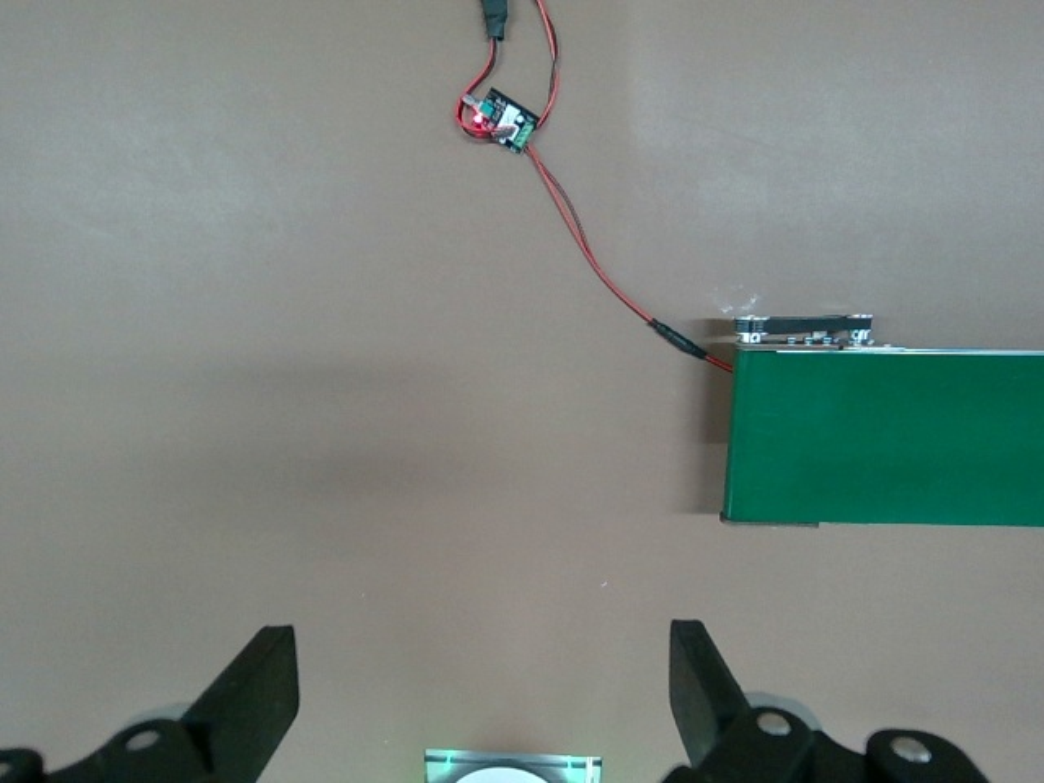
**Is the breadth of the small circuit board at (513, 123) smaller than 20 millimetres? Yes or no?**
No.

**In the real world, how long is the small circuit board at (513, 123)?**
49 millimetres.

